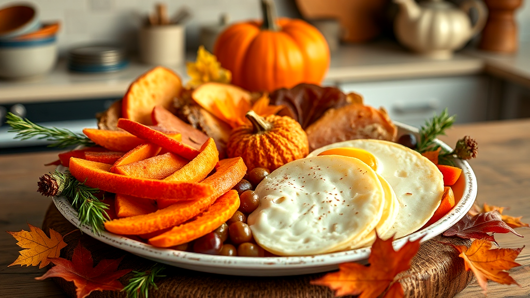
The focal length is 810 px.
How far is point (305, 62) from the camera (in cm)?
120.3
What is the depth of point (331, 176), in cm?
76.0
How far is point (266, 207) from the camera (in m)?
0.741
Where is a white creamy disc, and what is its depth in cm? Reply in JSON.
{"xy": [316, 205], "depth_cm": 72.5}
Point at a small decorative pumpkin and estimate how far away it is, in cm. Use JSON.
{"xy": [267, 141], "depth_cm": 86.1}
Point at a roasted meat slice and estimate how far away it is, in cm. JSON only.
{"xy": [351, 126], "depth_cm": 93.0}
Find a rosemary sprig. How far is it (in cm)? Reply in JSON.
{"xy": [45, 132], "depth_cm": 85.9}
